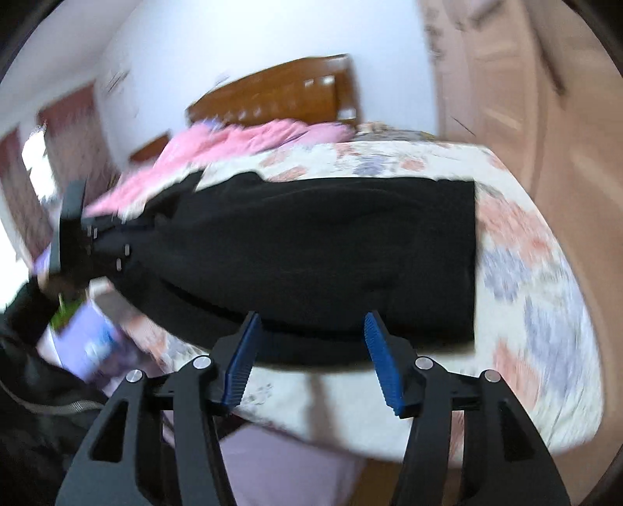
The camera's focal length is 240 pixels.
The camera sees the point at <446, 125> at a depth of 102.2 centimetres.
The camera sees the point at <199, 108> at a depth of 197.4 centimetres.
Between the point at <284, 209> and the point at <377, 336>, the nearer to the camera turns out to be the point at <377, 336>.
From the viewpoint of this photo, the point at <131, 131> is 267.5 centimetres away.
